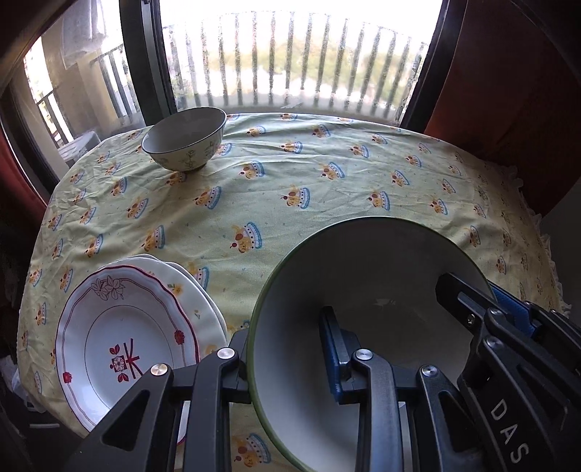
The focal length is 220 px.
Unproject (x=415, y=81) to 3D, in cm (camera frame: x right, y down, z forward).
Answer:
(35.1, -49.6, 42.3)

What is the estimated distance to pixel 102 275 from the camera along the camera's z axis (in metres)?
0.16

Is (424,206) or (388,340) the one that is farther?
(424,206)

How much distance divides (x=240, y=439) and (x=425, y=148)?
22.66 inches

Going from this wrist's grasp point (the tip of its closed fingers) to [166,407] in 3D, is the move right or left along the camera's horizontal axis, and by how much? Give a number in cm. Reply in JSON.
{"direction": "left", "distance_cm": 4.0}

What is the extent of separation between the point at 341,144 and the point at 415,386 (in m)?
0.38

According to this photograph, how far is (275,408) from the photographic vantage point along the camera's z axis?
0.215 ft

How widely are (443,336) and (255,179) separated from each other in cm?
28.1

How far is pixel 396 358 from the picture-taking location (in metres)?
0.12

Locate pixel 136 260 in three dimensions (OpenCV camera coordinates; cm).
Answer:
(-15.3, 0.6, 18.0)

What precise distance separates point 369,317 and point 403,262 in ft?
0.13

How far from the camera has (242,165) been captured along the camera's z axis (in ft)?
0.99

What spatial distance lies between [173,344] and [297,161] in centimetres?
28.8

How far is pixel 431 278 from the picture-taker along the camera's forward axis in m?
0.11

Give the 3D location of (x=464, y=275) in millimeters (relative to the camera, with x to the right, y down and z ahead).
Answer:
(94, 11, 95)

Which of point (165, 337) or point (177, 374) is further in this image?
point (165, 337)

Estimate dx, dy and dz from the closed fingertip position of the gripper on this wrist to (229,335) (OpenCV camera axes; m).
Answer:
(-0.061, 0.044, 0.068)

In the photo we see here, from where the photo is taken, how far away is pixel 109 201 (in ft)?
0.87

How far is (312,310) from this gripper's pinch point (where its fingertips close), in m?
0.02

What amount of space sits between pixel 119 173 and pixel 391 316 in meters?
0.45

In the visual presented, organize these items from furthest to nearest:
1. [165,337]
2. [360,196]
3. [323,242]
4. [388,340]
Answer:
[360,196]
[165,337]
[388,340]
[323,242]

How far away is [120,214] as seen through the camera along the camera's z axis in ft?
0.84

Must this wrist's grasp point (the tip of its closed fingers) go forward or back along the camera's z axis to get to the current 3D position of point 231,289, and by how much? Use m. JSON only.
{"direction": "forward", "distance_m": 0.089}

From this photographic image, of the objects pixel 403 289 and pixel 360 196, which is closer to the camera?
pixel 403 289

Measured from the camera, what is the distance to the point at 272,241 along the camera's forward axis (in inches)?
9.83

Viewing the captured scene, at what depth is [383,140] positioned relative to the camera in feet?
1.24

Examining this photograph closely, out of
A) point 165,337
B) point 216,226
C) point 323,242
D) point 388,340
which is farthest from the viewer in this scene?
point 216,226
